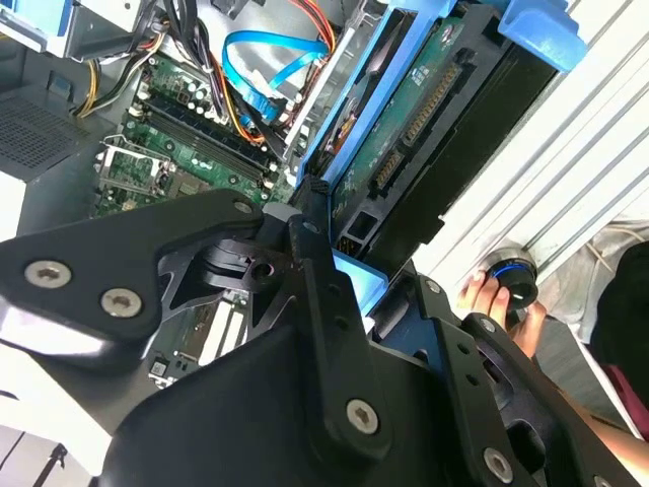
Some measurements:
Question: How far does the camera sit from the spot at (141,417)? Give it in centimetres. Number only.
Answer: 5.6

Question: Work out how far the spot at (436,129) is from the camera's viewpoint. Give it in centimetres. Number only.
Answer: 11.0

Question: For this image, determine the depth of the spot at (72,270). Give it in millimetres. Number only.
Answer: 67

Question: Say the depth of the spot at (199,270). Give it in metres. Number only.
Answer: 0.105

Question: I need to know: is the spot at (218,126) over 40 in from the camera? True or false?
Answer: false

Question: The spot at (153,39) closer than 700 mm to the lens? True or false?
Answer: true

